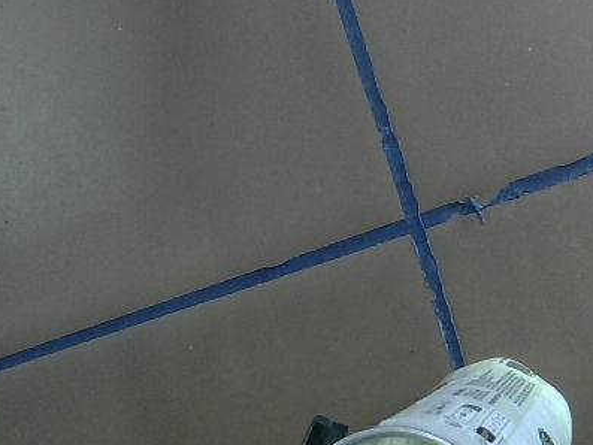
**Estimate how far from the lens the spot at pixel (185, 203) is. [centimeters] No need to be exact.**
50 centimeters

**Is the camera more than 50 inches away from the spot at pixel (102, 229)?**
no

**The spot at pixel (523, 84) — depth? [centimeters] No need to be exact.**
40 centimeters

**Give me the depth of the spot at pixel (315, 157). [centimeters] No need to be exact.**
46 centimeters

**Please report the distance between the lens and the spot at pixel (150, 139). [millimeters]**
512 millimeters

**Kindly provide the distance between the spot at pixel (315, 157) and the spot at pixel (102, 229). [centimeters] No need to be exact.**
18 centimeters

